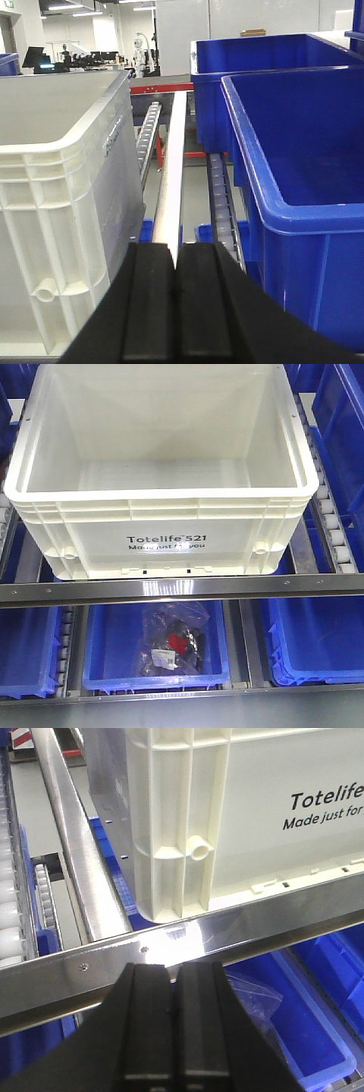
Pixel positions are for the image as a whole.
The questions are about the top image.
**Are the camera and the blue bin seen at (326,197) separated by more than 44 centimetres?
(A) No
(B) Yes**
B

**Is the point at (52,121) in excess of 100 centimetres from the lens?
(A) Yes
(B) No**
B

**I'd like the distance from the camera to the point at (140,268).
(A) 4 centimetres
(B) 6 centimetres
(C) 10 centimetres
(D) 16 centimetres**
C

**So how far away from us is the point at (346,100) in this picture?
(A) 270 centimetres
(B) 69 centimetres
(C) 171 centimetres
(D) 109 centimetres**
B

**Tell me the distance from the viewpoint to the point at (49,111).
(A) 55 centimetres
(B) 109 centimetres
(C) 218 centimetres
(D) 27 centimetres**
A

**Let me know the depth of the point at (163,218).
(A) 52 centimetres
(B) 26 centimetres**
A

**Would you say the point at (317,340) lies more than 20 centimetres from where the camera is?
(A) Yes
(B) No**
B

